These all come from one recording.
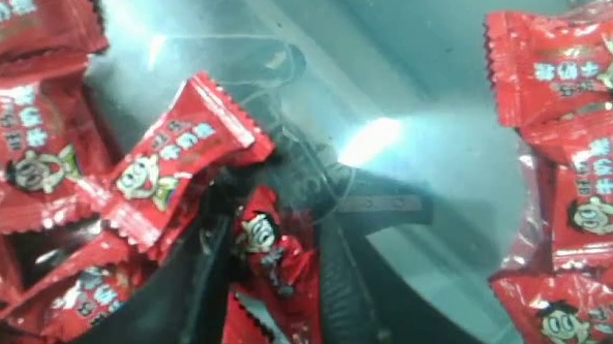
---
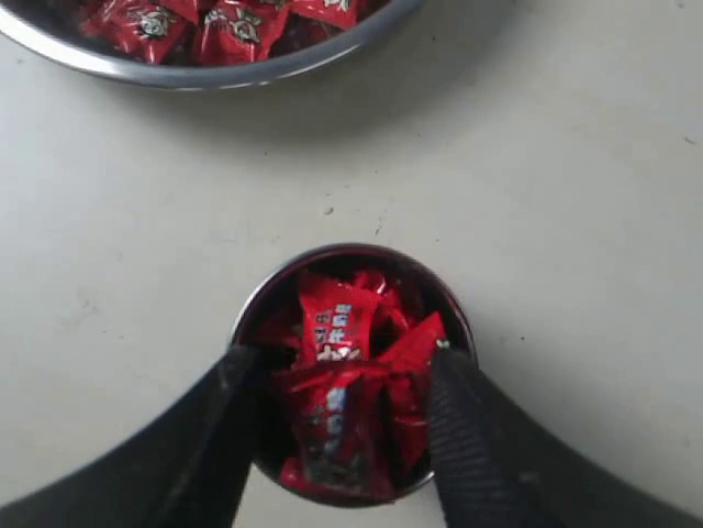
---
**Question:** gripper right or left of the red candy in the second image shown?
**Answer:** right

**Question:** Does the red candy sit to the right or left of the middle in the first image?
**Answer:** right

